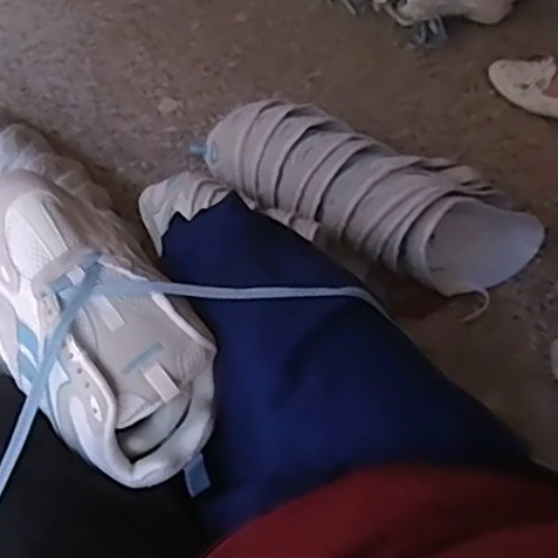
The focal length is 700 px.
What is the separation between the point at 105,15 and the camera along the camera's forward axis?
122.3 centimetres

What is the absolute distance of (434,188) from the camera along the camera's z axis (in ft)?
3.043

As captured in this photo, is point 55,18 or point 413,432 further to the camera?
point 55,18

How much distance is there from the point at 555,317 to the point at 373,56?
544 millimetres

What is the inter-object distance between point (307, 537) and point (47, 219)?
0.262 metres

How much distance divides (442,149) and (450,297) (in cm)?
27.5

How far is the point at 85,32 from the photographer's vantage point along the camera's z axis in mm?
1194

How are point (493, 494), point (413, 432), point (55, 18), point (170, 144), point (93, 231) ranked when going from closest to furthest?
point (493, 494)
point (413, 432)
point (93, 231)
point (170, 144)
point (55, 18)

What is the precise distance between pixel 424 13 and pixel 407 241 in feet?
1.612

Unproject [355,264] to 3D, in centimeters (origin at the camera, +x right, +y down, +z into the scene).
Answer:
(10.6, -2.1, 100.4)

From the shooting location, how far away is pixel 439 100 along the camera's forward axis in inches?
46.62

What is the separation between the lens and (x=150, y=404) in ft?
1.426

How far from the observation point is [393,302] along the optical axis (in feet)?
3.294

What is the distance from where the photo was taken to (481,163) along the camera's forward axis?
112.9cm

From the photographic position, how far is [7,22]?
3.895 ft

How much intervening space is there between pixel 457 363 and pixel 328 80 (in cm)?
52.8

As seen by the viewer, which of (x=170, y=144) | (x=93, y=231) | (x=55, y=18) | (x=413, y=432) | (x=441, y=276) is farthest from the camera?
(x=55, y=18)

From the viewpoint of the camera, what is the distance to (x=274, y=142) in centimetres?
95.7

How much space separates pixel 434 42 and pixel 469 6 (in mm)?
79

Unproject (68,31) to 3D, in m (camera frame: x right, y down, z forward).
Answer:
(-0.371, -0.437, 1.191)

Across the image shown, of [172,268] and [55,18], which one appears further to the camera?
[55,18]

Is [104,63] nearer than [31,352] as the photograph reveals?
No

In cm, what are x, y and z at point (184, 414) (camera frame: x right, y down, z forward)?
(-6.6, 9.4, 48.3)
